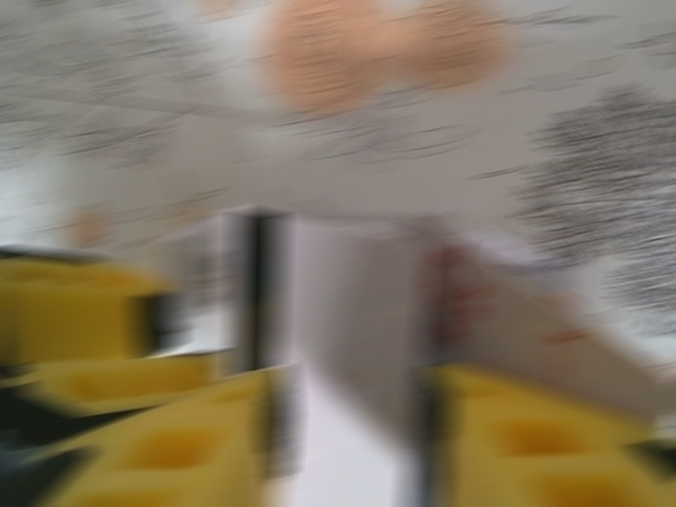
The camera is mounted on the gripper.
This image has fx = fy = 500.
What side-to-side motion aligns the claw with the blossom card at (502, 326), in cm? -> right: 2.5
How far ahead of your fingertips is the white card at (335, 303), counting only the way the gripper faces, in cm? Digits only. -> 1.2
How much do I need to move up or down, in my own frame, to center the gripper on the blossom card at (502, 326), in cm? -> up: 1.4
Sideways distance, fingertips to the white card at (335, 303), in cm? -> left: 0.4
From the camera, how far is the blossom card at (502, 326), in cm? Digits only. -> 8.8
